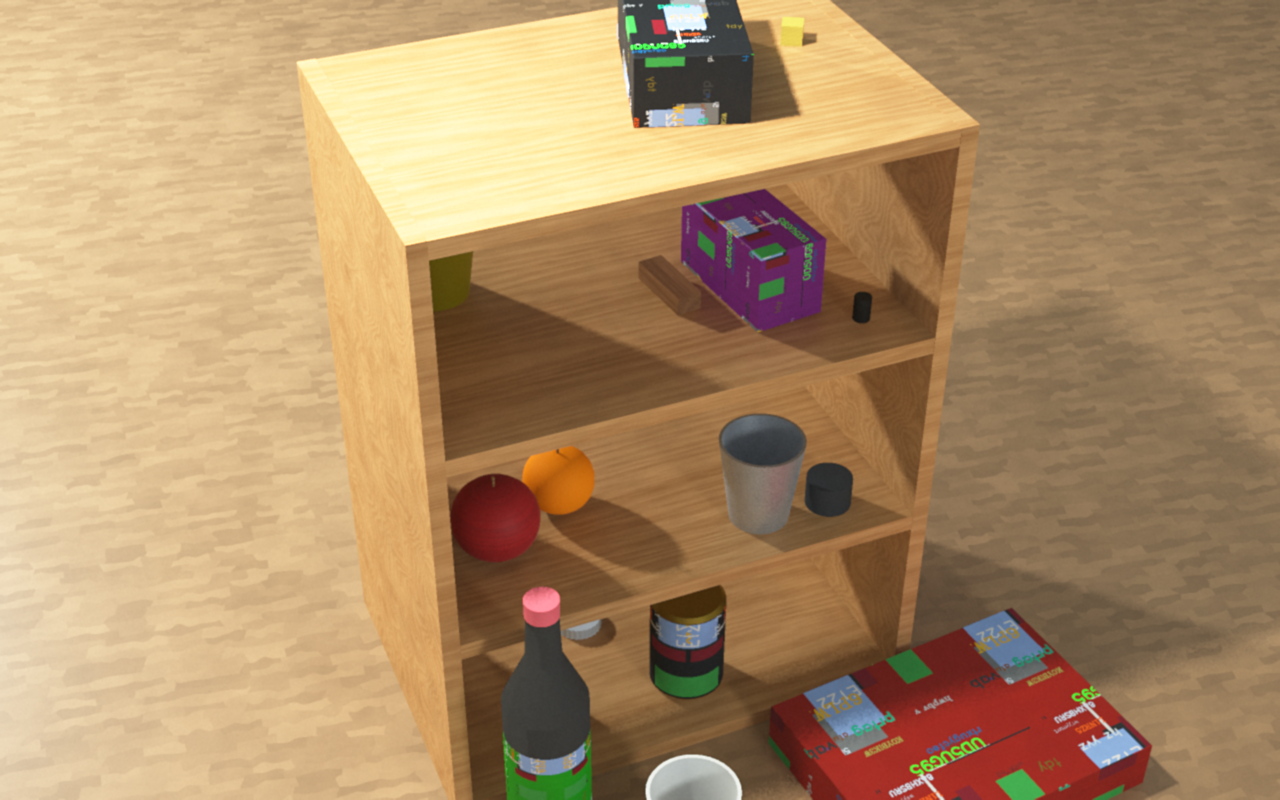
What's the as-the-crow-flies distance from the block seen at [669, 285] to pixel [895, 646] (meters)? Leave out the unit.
0.46
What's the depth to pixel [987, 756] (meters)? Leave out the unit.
1.62
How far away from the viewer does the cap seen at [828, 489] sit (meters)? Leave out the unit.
1.62
